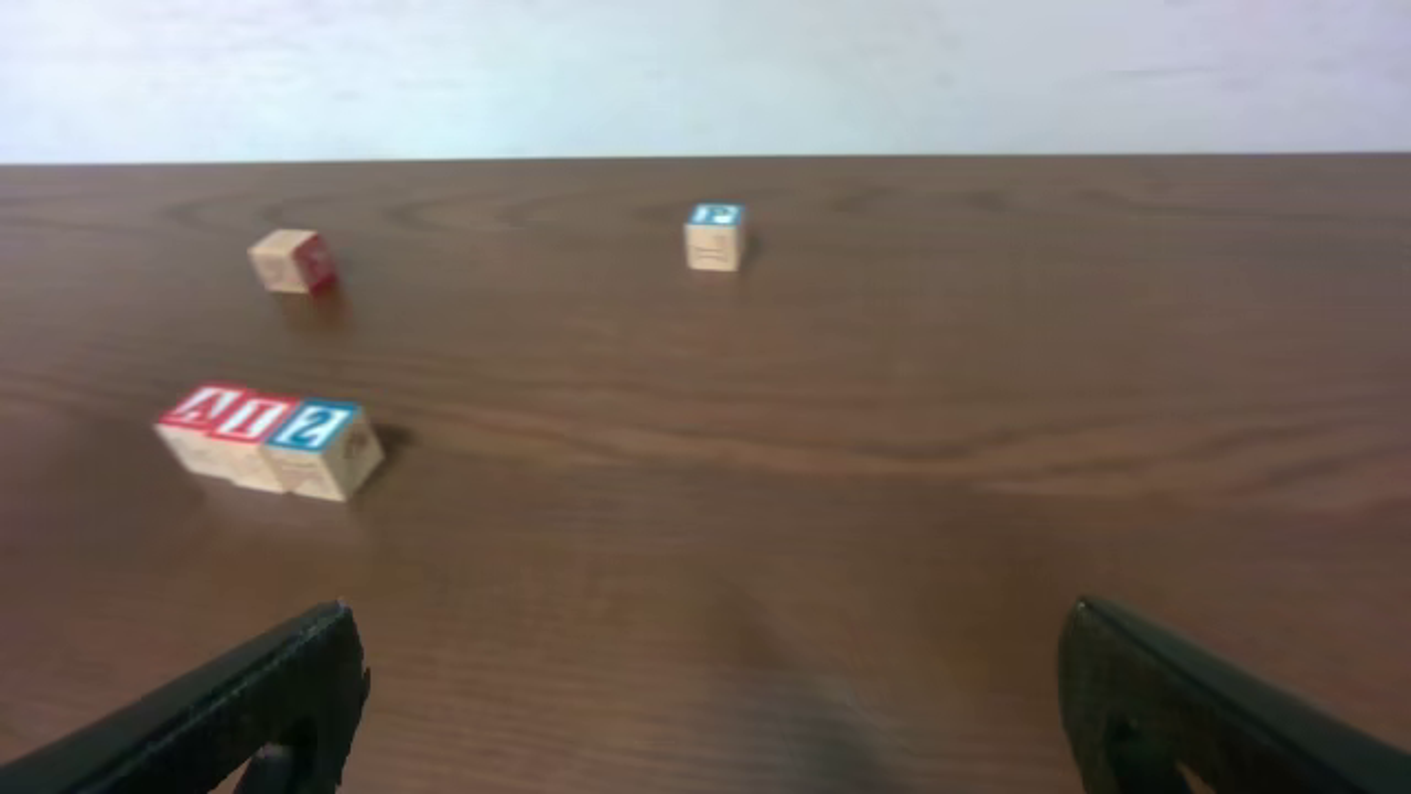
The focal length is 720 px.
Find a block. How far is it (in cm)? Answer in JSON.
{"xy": [320, 448], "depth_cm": 28.9}
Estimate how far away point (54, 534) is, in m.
0.304
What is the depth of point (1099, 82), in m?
0.520
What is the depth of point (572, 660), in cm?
24.2
